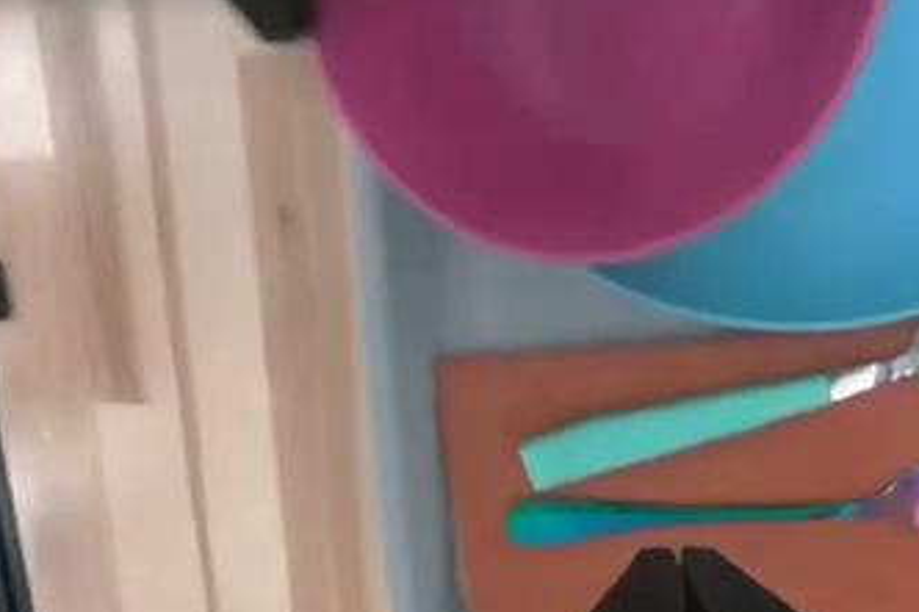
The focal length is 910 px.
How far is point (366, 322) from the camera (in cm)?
32.2
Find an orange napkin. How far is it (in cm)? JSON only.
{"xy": [909, 596], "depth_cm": 31.7}
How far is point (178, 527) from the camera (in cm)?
39.4
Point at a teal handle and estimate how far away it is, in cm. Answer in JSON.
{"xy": [607, 444], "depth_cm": 32.2}
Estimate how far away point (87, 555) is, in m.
0.41
